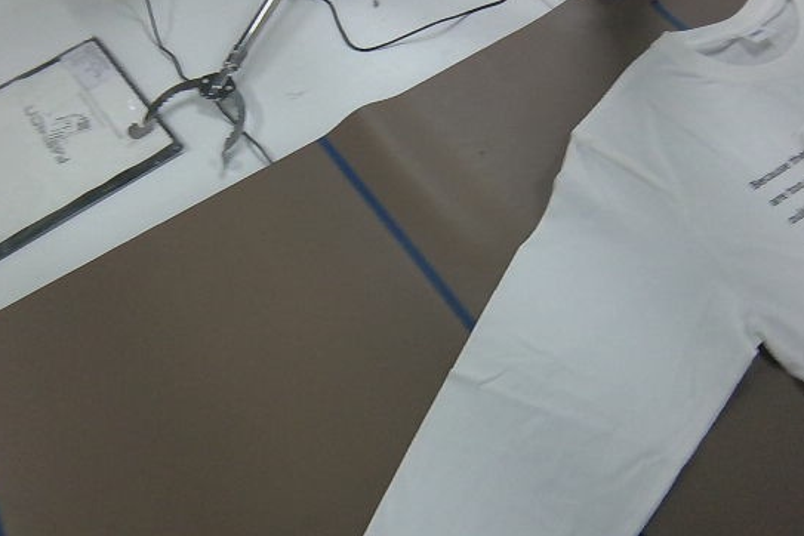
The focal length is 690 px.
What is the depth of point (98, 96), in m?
0.907
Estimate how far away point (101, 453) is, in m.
0.561
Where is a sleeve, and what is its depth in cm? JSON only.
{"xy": [606, 354], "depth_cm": 56.6}
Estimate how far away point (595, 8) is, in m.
0.764
